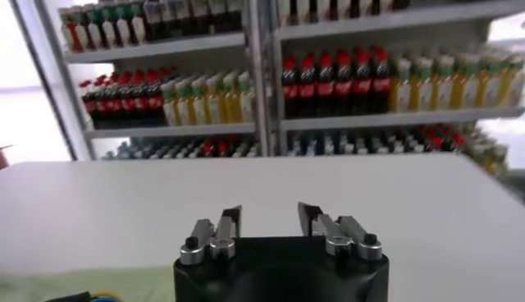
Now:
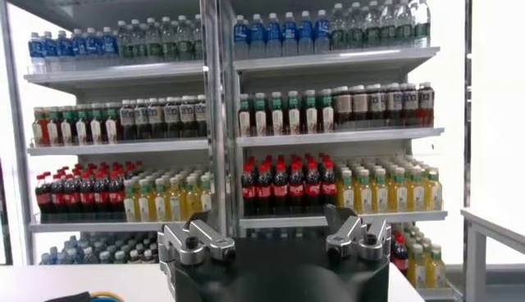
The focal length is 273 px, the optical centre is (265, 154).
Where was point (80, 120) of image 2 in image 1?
[106, 20]
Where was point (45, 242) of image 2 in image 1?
[102, 147]
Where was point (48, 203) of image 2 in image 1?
[95, 110]
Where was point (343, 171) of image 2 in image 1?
[399, 63]
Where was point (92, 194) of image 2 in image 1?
[132, 101]
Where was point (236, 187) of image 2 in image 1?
[276, 87]
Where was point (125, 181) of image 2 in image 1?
[162, 86]
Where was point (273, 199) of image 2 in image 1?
[316, 98]
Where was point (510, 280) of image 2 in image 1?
out of view
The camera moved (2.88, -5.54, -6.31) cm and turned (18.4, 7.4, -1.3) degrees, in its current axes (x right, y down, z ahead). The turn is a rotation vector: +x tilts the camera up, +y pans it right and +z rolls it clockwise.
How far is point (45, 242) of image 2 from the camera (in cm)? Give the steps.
In image 1: (102, 147)
Lens distortion: small
Without the rotation = (102, 147) rotated by (-18.4, -7.4, 1.3) degrees = (40, 236)
Shift in y = 236 - 242 = -6 px, too small to triangulate
Depth ~ 199.0 cm
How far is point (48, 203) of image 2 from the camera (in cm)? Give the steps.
In image 1: (95, 110)
Lens distortion: small
Without the rotation = (95, 110) rotated by (-18.4, -7.4, 1.3) degrees = (42, 194)
Shift in y = 194 - 203 = -9 px, too small to triangulate
Depth ~ 126.1 cm
